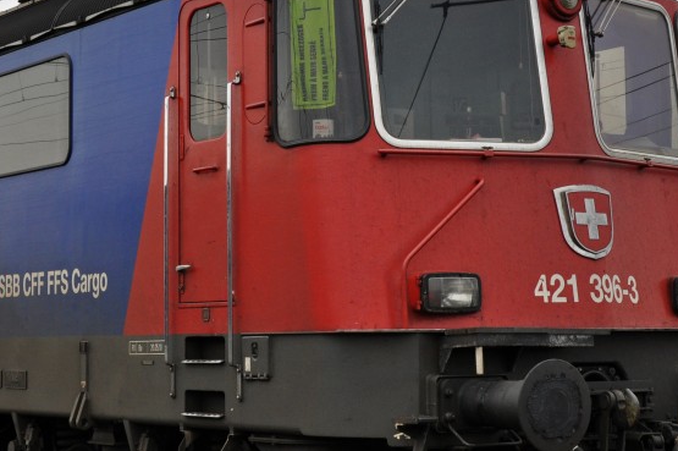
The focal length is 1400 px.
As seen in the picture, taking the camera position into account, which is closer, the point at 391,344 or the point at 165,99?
the point at 391,344

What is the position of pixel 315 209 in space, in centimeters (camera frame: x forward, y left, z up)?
(720, 12, 8)

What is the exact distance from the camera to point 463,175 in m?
7.36

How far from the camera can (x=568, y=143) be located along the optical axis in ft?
25.0

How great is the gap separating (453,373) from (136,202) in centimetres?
258

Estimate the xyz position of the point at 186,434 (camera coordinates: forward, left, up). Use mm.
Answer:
(8073, 878, -1199)

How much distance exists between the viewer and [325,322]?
23.3 ft

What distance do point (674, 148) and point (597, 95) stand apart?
0.79m

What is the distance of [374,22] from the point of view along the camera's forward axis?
24.1 feet

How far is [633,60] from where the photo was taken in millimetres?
8309

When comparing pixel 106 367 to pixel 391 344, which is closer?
pixel 391 344

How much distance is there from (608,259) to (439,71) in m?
1.41

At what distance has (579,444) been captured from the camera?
725 cm

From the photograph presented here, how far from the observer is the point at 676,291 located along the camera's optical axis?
8.02 m

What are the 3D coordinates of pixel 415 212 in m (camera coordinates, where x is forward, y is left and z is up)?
(7.25, -0.40, 0.07)

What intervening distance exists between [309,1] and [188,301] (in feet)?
6.11

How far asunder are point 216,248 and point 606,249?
7.05ft

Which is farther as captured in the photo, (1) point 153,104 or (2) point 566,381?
(1) point 153,104

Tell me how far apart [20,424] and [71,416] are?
1.03 meters

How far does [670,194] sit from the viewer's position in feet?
27.0

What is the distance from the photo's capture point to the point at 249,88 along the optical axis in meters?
7.60
